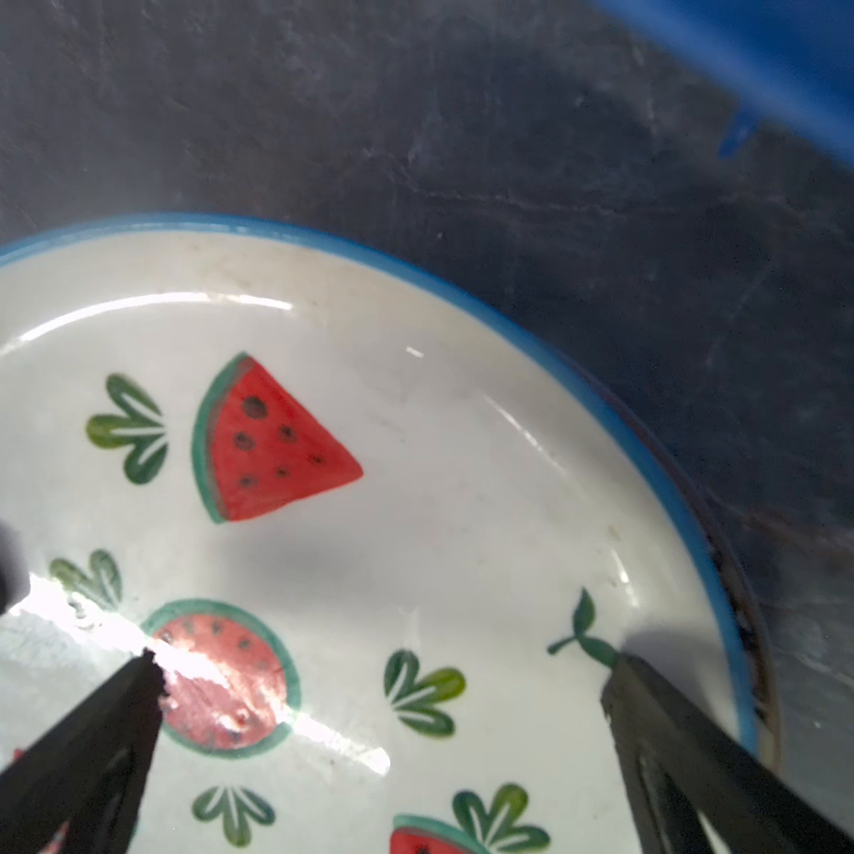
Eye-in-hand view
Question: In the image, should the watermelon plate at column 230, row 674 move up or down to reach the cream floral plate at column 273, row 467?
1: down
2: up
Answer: 2: up

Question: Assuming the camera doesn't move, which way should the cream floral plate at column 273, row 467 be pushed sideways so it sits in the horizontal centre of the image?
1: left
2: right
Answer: 2: right

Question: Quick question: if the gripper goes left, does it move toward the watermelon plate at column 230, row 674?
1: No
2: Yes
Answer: 2: Yes

